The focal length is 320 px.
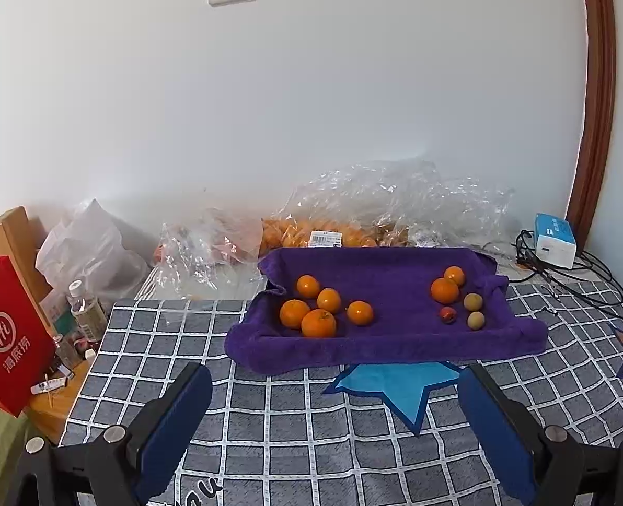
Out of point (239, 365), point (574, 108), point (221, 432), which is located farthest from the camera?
point (574, 108)

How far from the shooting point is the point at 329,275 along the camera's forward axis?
49.6 cm

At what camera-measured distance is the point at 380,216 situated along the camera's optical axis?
58.7 centimetres

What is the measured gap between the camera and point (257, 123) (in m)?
0.567

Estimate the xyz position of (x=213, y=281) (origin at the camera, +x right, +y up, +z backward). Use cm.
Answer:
(-14.7, -4.1, -46.4)

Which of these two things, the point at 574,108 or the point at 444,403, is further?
the point at 574,108

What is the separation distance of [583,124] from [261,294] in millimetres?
799

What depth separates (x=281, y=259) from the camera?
497 mm

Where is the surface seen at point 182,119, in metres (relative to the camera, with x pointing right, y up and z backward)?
(-0.256, 0.265, -0.559)

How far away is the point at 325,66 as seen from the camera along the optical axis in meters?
0.514

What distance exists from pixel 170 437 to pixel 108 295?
23.78 inches

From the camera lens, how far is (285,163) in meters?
0.604

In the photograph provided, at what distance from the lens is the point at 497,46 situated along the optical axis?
46.5 cm

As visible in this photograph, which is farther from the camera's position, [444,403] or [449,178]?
[449,178]

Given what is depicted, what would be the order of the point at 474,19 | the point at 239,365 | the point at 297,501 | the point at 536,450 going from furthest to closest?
the point at 474,19, the point at 239,365, the point at 297,501, the point at 536,450

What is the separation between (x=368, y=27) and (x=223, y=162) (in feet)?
1.242

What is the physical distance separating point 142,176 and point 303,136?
0.351 metres

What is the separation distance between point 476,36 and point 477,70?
7.5cm

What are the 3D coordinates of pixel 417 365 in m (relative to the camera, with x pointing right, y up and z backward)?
(0.122, -0.130, -0.340)

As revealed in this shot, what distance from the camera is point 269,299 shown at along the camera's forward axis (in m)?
0.407

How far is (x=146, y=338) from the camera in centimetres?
38.5

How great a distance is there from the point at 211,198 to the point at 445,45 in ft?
1.824

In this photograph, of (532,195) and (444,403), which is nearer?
(444,403)
